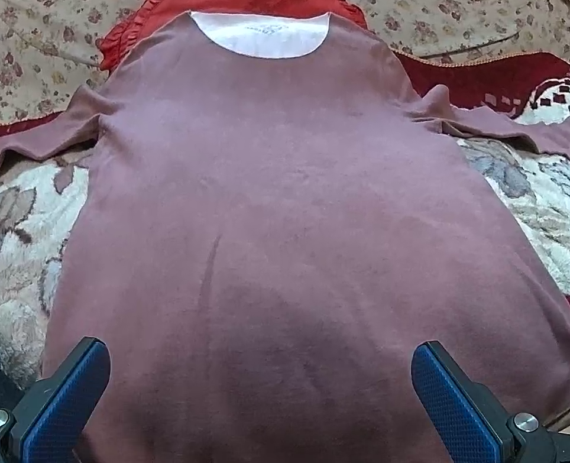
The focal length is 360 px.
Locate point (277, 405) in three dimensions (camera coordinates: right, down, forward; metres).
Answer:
(-0.003, 0.097, 0.188)

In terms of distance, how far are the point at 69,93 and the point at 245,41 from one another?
340 millimetres

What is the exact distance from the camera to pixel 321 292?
0.742ft

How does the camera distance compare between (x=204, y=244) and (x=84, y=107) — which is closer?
(x=204, y=244)

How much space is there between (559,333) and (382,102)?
0.336 metres

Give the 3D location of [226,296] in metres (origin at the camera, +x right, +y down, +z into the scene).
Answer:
(-0.035, 0.039, 0.215)

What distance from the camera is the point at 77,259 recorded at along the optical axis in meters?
0.216

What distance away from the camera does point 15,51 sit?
463 mm

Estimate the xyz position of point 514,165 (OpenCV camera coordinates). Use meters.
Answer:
(0.281, -0.082, 0.377)

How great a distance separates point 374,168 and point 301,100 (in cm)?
12.8

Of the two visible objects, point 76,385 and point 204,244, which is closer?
point 76,385

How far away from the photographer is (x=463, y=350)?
0.210 meters

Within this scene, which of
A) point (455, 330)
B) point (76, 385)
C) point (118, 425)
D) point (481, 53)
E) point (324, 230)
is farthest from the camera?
point (481, 53)

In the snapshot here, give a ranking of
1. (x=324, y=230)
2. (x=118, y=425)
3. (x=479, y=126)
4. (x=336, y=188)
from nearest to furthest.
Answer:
(x=118, y=425) → (x=324, y=230) → (x=336, y=188) → (x=479, y=126)

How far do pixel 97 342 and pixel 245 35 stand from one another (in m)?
0.413

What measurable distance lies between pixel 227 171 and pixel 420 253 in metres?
0.165

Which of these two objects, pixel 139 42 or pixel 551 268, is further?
pixel 139 42

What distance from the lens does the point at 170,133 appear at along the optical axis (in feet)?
1.047

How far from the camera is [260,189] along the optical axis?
0.284 meters

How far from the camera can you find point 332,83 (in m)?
0.412

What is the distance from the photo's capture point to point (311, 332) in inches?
8.26

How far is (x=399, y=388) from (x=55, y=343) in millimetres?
210

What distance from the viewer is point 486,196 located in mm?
306
